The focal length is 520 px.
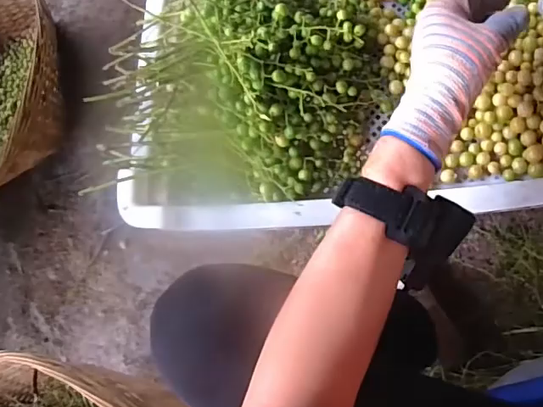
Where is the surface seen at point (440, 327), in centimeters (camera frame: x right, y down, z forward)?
(21.0, 16.9, 64.8)

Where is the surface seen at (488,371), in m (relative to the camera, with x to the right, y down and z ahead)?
(0.268, 0.235, 0.625)

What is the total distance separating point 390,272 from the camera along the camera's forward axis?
0.326 metres

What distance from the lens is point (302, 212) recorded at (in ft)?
1.594

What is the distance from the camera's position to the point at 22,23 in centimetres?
109.8

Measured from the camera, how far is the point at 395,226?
1.039 ft

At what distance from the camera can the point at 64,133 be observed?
0.999 meters

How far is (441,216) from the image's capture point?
350 millimetres

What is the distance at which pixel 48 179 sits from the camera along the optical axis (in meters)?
1.009

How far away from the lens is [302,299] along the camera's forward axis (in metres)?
0.309

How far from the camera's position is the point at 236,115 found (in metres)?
0.460
